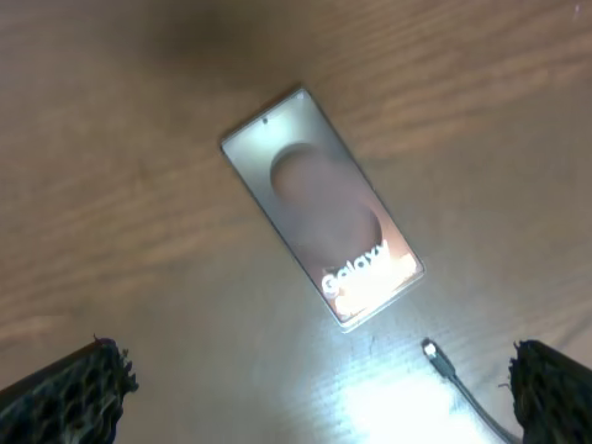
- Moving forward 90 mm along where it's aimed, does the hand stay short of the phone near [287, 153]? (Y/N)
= Y
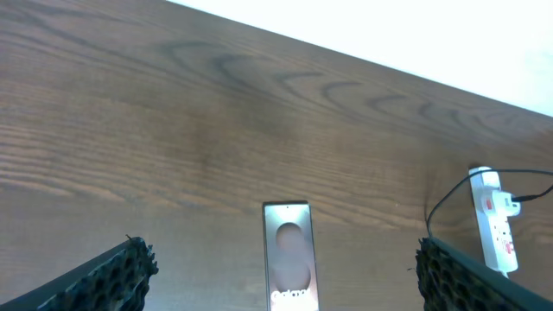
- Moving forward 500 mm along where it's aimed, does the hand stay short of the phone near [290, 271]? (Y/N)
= N
